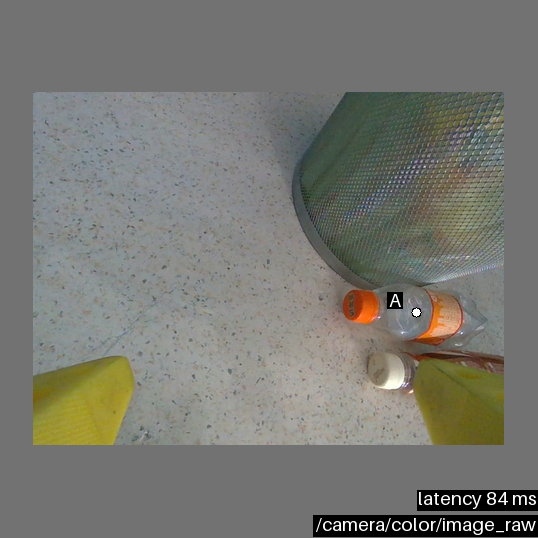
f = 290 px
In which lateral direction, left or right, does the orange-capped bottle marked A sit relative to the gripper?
Right
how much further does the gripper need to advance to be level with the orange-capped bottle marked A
15.0 cm
